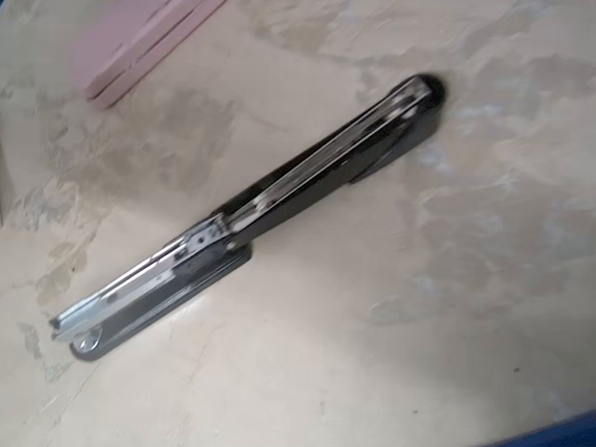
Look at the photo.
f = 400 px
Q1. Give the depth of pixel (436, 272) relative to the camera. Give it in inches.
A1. Around 9.2 inches

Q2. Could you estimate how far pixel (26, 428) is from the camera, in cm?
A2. Around 26.0 centimetres

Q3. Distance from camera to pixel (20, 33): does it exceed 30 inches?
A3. No

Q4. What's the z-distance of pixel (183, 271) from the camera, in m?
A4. Around 0.253 metres

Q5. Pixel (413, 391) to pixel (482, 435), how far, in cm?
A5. Around 3.3 centimetres

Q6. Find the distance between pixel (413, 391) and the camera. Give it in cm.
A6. Around 21.5 centimetres

